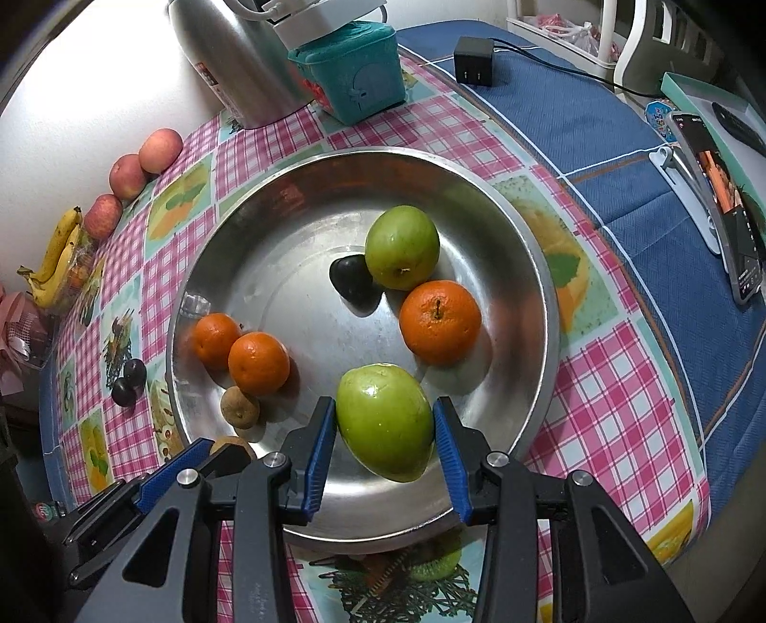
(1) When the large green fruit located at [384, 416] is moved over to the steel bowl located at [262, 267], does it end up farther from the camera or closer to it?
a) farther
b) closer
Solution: a
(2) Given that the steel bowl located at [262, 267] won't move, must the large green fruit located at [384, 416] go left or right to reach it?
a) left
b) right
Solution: a
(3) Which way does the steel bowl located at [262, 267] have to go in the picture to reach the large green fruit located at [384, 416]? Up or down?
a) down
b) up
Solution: a
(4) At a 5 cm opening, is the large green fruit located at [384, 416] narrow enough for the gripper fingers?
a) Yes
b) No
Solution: a
